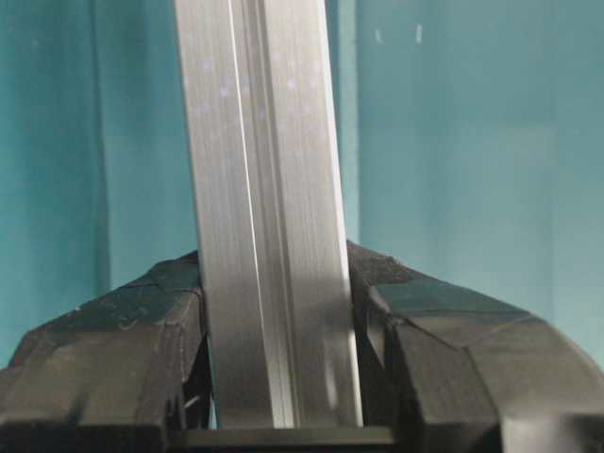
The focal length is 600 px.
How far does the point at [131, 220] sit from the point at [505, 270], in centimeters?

28.7 centimeters.

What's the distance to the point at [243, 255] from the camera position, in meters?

0.118 meters.

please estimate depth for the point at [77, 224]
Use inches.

18.1 inches.

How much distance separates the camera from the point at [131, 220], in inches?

18.2 inches.

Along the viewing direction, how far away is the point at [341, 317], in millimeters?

120 millimeters.

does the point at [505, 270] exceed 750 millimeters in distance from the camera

No.

